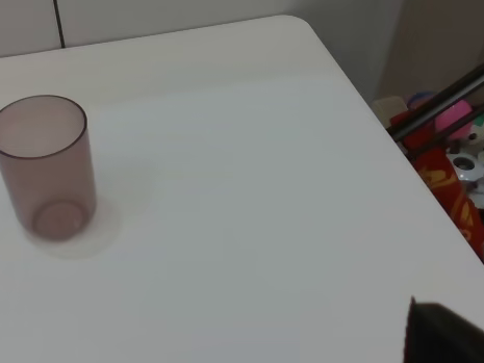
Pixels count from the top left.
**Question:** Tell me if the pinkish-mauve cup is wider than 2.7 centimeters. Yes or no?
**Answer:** yes

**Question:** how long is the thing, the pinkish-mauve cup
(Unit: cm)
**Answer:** 11 centimeters

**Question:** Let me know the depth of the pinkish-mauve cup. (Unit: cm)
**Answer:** 43 centimeters

